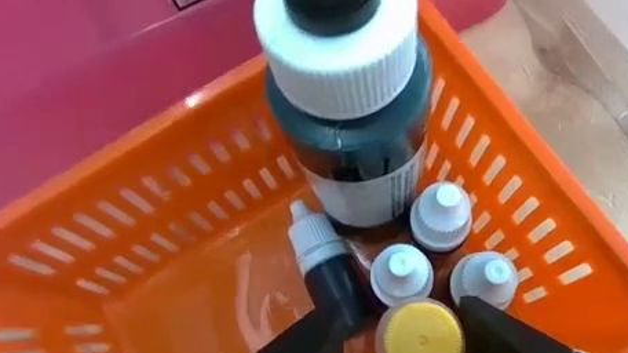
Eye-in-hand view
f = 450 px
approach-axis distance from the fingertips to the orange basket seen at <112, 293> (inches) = 2
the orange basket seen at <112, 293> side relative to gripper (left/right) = left
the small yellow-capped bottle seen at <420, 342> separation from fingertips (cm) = 2
